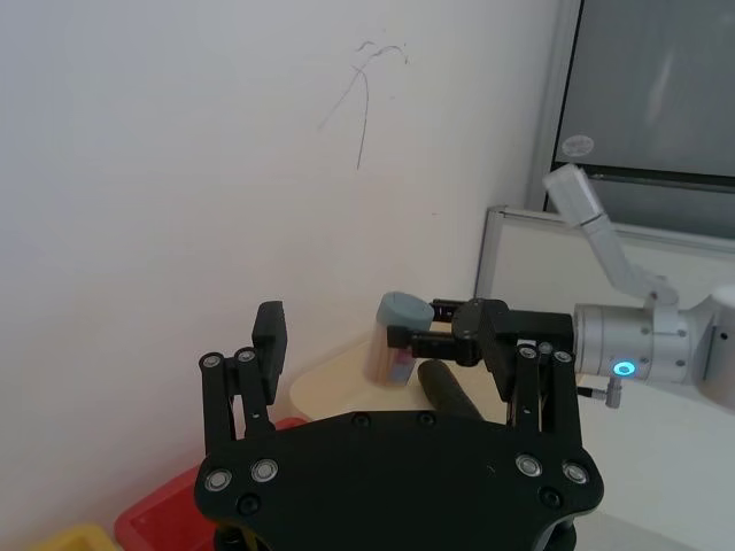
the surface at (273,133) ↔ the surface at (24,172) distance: 20.6 cm
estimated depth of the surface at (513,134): 96.1 cm
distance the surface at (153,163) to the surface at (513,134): 81.6 cm
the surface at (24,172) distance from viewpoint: 26.7 cm
